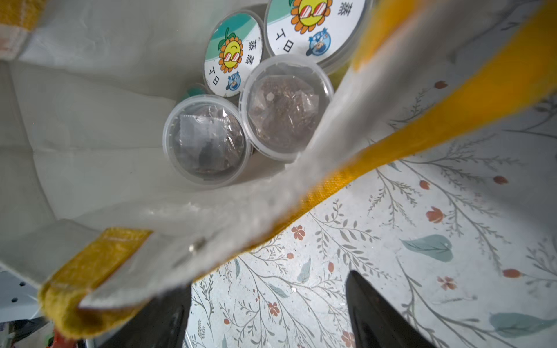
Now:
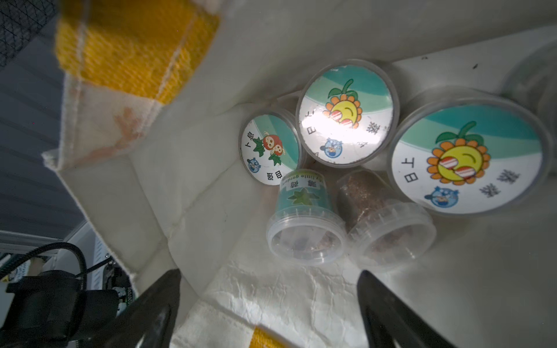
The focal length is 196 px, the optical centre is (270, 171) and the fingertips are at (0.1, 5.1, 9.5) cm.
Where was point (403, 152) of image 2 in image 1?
[273, 30]
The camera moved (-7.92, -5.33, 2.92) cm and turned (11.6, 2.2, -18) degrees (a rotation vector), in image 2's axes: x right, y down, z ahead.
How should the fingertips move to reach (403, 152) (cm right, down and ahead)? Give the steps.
In image 1: (273, 30)
Lens distortion: small
Without the rotation = (273, 30) rotated by (-11.6, -2.2, 18) degrees = (298, 89)
Parallax in x = 298 - 403 = -105 px
Pixels from centre = 298 - 270 = 28 px
Depth = (focal length * move right - pixels from centre * move ahead) / parallax = (196 * (-7.92) - 28 * 2.92) / (-105) = (-1552.32 - 81.76) / (-105) = -1634.08 / (-105) = 15.6 cm
Right of the camera = (x - centre x) * depth / focal length = (403 - 270) * 15.6 / 196 = 10.6 cm
Down from the camera = (y - centre y) * depth / focal length = (152 - 171) * 15.6 / 196 = -1.5 cm
From the fingertips = (right, down, depth) - fingertips = (10.6, -1.5, 15.6) - (0.1, 5.1, 9.5) = (10.5, -6.6, 6.1) cm
Between the fingers? no
